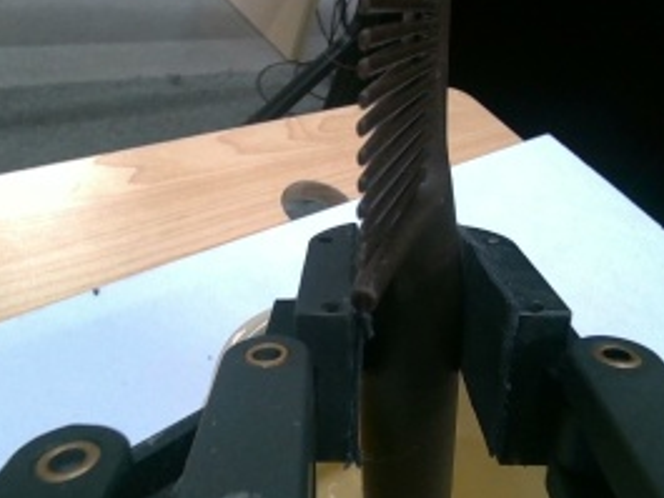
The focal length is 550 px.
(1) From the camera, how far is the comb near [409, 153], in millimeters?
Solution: About 90 millimeters.
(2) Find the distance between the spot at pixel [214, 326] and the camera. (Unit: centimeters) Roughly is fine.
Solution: Maybe 24 centimeters.
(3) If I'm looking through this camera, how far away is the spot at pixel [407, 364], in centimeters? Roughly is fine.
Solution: 9 centimeters, roughly.
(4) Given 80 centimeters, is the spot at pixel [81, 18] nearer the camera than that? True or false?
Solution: False
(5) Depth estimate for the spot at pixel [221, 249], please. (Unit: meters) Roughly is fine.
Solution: Looks like 0.27 meters.
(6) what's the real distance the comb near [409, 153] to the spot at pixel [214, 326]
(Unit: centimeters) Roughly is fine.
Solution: Estimated: 17 centimeters.
